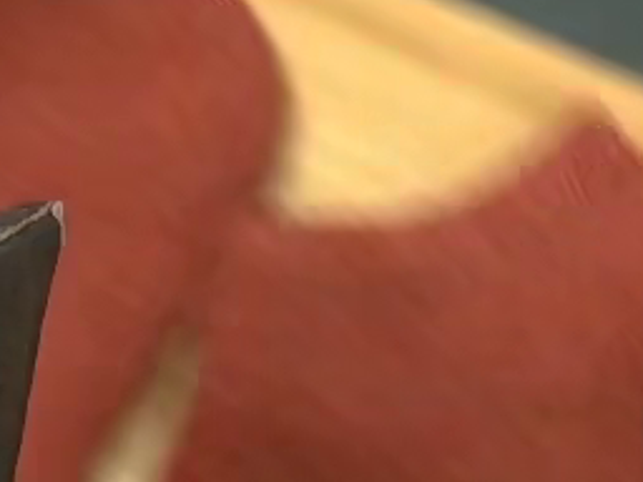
[request] How far is the spot at (124,470) away from the spot at (154,342) (meters)?
[reply] 0.022 m
[request] How far does the spot at (400,31) lie from the point of view of this shot (meters)?
[reply] 0.197 m
[request] How far is the spot at (561,139) from me, looking through this camera (meters)?
[reply] 0.191 m
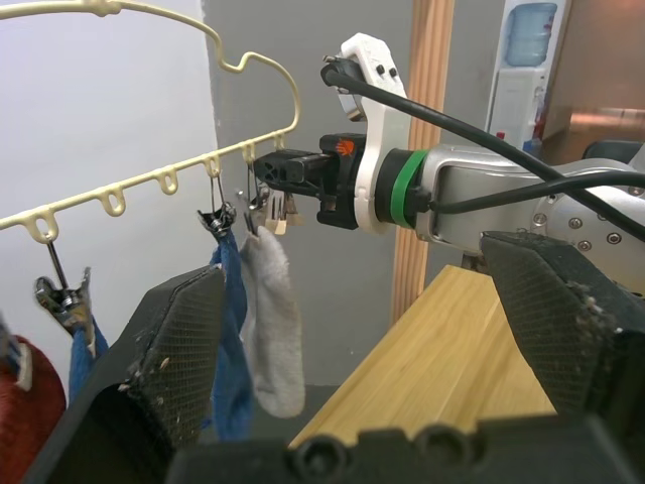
[request] How far is the spot at (521,168) away from the spot at (445,346) (meters)?
[reply] 0.323 m
[request] How far does the spot at (445,346) lie from the point of view of this shot (meters)?
[reply] 0.472 m
[request] How far is the spot at (610,242) from me, looking through this camera (meters)?
[reply] 0.177 m
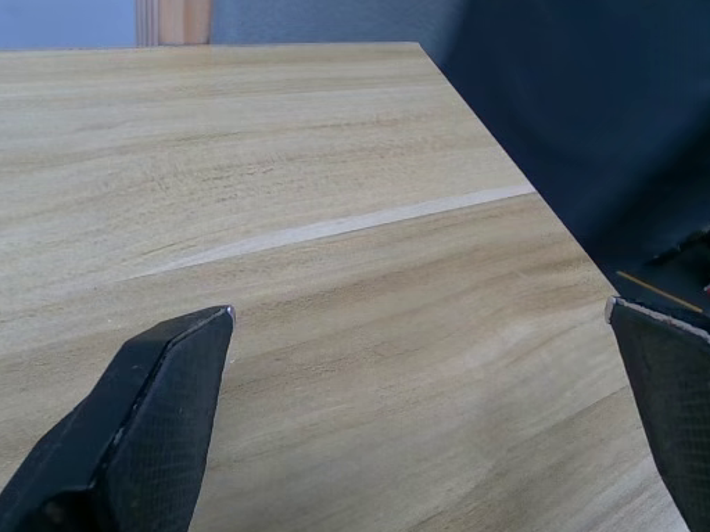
[request] How far is the spot at (388,79) away from the spot at (461,301) (meters)?
[reply] 0.121 m
[request] How far does the spot at (448,211) lie from the point of view of this shot (meters)?
[reply] 0.195 m
[request] How far is the spot at (200,371) from me, looking through this camera (meters)?
[reply] 0.088 m
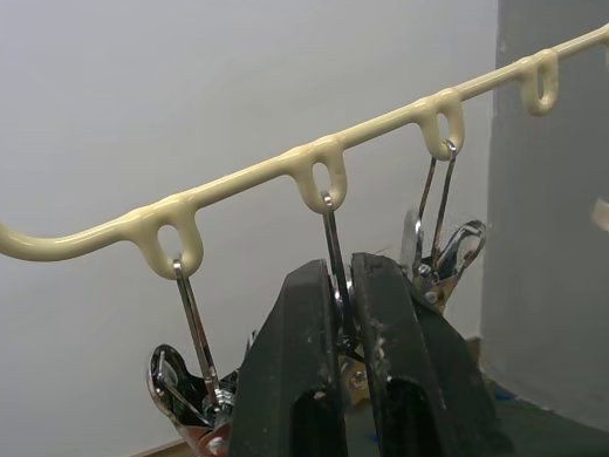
[request] How far is the spot at (168,218) away from the spot at (384,127) (meters)?
[reply] 0.065 m
[request] How far does the spot at (600,34) lie from the point of view of this shot (meters)?
[reply] 0.175 m
[request] How far is the spot at (384,127) from me, looking through this camera (meters)?
[reply] 0.133 m
